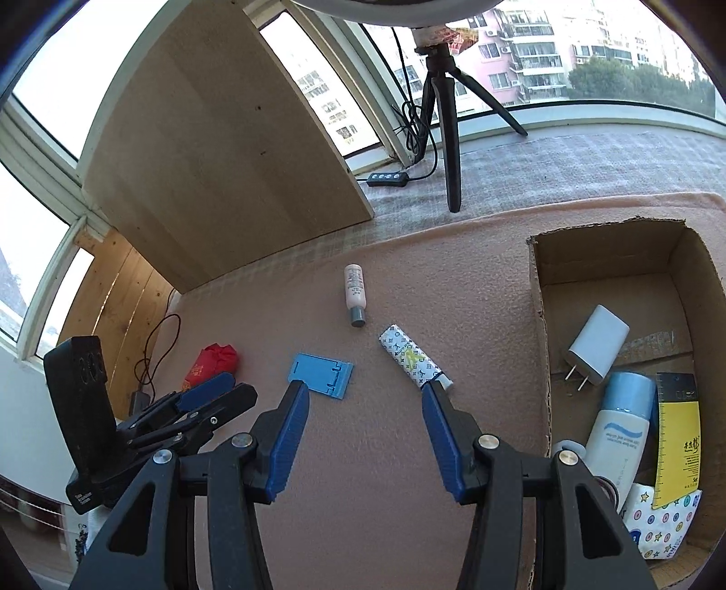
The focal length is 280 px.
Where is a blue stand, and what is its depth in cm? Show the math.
Pixel: (321, 375)
Opposite edges: (314, 392), (325, 358)
Apparent size = sqrt((325 - 314)^2 + (392 - 358)^2) = 36 px
True size: about 3.8 cm
Distance = focal length * true size / apparent size = 280 * 3.8 / 36 = 29.6 cm
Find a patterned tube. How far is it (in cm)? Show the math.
Pixel: (415, 356)
Opposite edges: (403, 370), (423, 351)
Apparent size = sqrt((423 - 403)^2 + (370 - 351)^2) = 28 px
True size: about 2.4 cm
Distance = focal length * true size / apparent size = 280 * 2.4 / 28 = 24.0 cm
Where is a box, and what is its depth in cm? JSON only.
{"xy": [542, 326], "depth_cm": 14.3}
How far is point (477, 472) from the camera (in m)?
0.066
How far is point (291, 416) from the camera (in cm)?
9.1
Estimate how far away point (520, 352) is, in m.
0.201
